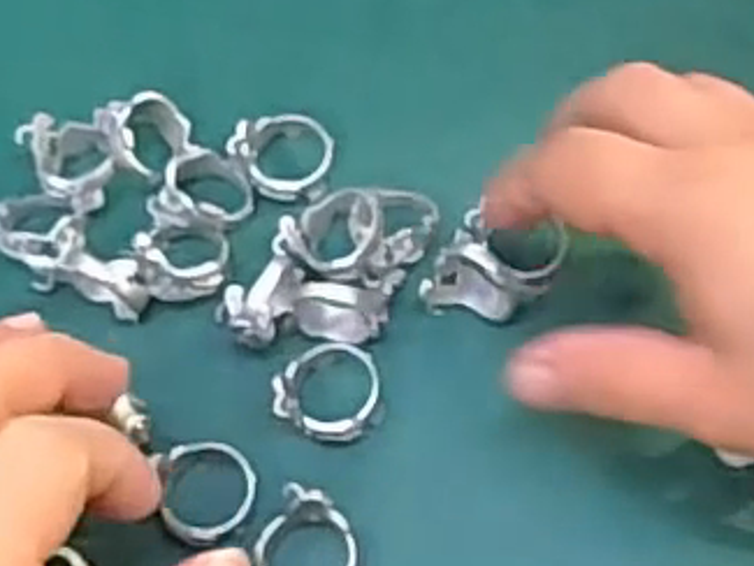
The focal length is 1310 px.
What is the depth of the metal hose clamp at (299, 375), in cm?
34.0
